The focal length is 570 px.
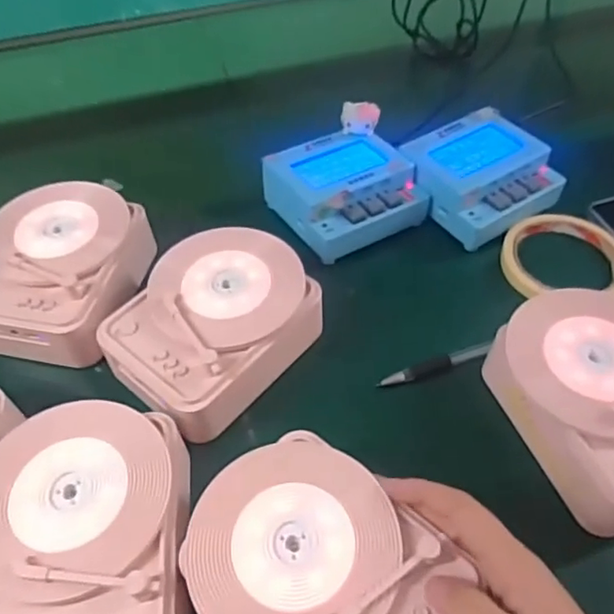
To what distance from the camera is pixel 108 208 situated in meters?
0.425

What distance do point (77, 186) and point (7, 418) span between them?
0.191m

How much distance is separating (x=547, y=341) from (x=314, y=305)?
0.146 metres

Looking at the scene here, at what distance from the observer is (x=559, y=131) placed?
24.74 inches

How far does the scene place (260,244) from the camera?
39.2cm

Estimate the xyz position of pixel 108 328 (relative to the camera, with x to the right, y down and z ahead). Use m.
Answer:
(-0.126, 0.014, 0.363)

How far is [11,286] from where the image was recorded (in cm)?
38.2

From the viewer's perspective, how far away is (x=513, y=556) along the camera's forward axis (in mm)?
253

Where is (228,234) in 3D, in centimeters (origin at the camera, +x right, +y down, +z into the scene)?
(-5.4, -5.0, 39.6)

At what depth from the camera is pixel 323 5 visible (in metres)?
0.679

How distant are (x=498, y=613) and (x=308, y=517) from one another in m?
0.093

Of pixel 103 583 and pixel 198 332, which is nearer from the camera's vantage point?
pixel 103 583

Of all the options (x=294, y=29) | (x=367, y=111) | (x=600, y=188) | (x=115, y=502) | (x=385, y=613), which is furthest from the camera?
(x=294, y=29)

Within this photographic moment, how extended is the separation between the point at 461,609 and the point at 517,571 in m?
0.030

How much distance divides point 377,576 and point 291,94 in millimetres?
547

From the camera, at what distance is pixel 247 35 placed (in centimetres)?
67.2

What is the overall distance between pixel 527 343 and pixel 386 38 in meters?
0.492

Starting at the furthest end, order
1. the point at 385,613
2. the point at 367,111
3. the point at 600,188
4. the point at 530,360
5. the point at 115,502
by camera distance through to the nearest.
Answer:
the point at 600,188, the point at 367,111, the point at 530,360, the point at 115,502, the point at 385,613

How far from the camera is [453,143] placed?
0.471 meters

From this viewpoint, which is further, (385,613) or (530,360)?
(530,360)

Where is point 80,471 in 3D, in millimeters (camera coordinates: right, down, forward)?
(-118, 86, 297)

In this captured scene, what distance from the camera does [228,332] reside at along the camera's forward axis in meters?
0.354

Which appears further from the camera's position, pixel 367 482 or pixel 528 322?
pixel 528 322
